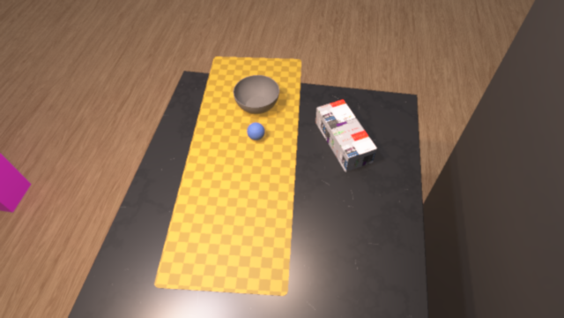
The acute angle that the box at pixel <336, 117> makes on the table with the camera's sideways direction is 68 deg.
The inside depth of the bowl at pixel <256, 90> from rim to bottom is 4.6 centimeters.
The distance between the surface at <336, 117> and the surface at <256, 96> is 21.9 centimeters.
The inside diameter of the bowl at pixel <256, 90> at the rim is 10.3 centimeters.
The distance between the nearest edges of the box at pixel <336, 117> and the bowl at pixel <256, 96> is 9.4 centimeters.
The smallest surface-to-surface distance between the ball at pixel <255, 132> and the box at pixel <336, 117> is 12.2 centimeters.
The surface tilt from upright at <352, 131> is 90 deg.
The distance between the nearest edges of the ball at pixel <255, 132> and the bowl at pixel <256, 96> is 2.9 centimeters.
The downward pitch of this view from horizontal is 54 deg.
